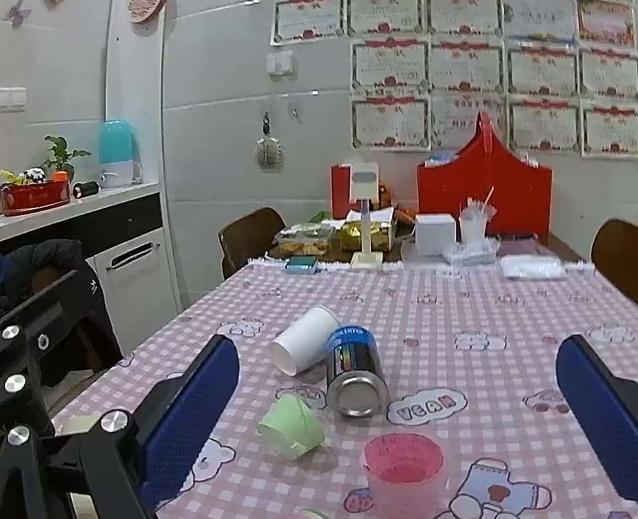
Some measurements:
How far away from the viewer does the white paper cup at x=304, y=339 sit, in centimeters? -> The camera is 51.0 cm from the white paper cup at x=304, y=339.
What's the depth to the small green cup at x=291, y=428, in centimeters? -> 35.1 cm.
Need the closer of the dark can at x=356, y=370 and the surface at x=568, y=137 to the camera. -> The dark can at x=356, y=370 is in front.
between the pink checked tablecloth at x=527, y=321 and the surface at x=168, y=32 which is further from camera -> Probably the surface at x=168, y=32.
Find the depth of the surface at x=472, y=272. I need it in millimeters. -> 824 mm.
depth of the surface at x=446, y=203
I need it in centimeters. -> The depth is 113.0 cm.
